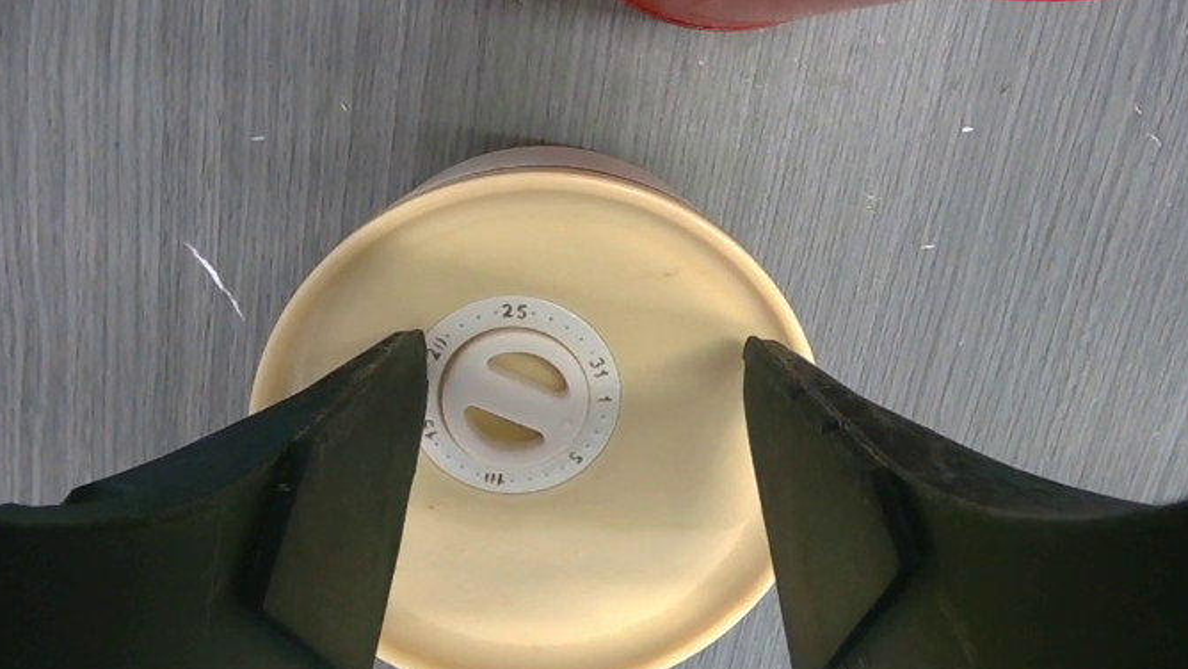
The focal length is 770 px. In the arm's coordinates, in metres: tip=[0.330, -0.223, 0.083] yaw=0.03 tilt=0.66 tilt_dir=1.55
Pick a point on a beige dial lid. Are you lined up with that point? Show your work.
Beige dial lid: pixel (536, 415)
Going straight down, the gripper lands at: (582, 351)
Offset right in the picture ≈ -0.009 m
Offset up in the picture ≈ -0.014 m
Picture right, in the arm's axes = (cos(yaw), sin(yaw)) = (cos(0.03), sin(0.03)) = (1.000, 0.030)
Picture up, in the arm's axes = (-sin(yaw), cos(yaw)) = (-0.030, 1.000)
Move = offset right × picture right + offset up × picture up = -0.009 × (1.000, 0.030) + (-0.014) × (-0.030, 1.000) = (-0.009, -0.014) m
New position = tip + move = (0.330, -0.223) + (-0.009, -0.014) = (0.321, -0.237) m
Length of the move = √((-0.009)² + (-0.014)²) = 0.017 m
Lined up (within 0.02 m)? 0.017 < 0.02, so yes
